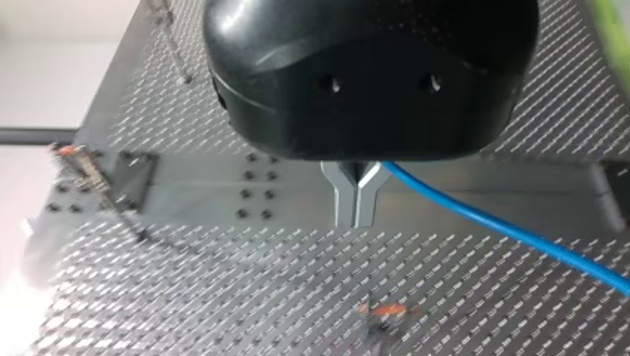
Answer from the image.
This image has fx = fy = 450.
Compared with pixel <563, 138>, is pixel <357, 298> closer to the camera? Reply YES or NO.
YES
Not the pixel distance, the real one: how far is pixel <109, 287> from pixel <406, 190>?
about 36.6 centimeters
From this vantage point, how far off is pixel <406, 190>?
about 56.9 centimeters
